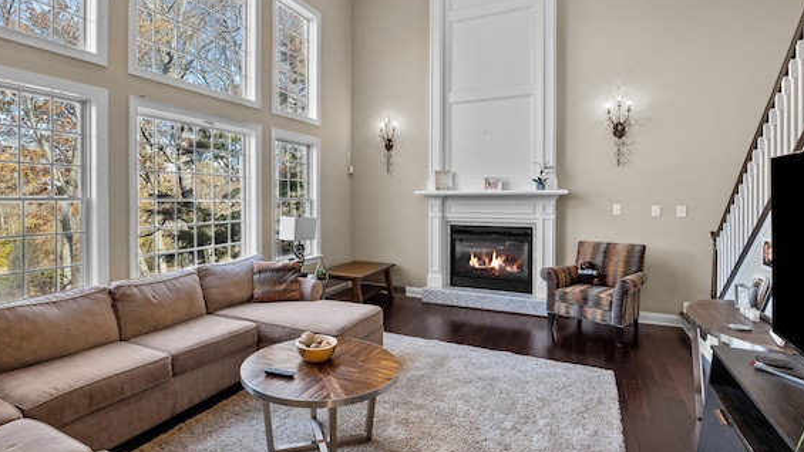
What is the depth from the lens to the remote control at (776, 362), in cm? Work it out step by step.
Edges: (755, 359), (792, 365)
Real span across the view ≈ 15.6 cm
Apparent span = √((792 − 755)² + (365 − 359)²) = 37 px
Focal length ≈ 420 px
Distance from the camera = focal length × real span / apparent span = 420 × 15.6 / 37 = 177.1 cm
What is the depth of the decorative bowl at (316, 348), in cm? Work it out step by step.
Edges: (295, 344), (337, 344)
Real span across the view ≈ 23.3 cm
Apparent span = 337 − 295 = 42 px
Distance from the camera = focal length × real span / apparent span = 420 × 23.3 / 42 = 233.0 cm
